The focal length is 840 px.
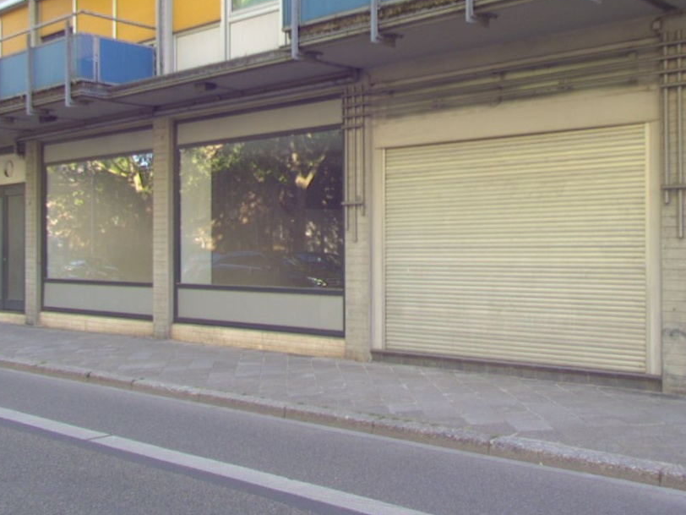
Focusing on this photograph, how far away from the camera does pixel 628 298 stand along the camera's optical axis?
27.6 ft

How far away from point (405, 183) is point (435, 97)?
1075 mm

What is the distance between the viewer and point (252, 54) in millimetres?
11915

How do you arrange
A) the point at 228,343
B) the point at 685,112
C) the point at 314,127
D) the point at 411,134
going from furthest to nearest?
the point at 228,343, the point at 314,127, the point at 411,134, the point at 685,112

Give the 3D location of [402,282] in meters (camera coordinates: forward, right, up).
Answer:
(10.23, 0.72, -0.29)

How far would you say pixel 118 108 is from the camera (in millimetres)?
13059

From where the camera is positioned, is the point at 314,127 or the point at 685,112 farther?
the point at 314,127

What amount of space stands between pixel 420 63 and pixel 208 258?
529cm

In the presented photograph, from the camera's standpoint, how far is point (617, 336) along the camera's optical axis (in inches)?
333

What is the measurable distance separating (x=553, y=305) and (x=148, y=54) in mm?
7541

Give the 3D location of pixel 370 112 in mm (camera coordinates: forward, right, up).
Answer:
(10264, 337, 1722)

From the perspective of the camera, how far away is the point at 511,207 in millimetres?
9268

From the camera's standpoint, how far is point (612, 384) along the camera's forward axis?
8469mm

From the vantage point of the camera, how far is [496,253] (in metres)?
9.38

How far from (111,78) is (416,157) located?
5.18m

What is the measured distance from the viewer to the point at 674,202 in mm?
8011

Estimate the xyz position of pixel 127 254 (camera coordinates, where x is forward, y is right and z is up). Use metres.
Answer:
(17.15, -4.38, 0.05)

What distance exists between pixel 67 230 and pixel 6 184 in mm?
1721

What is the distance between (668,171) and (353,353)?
4.40 m

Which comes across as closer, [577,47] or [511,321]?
[577,47]

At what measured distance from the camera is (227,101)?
11929mm

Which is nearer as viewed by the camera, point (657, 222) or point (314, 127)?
point (657, 222)

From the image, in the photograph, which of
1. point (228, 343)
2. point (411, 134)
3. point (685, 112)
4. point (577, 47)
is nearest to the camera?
point (685, 112)
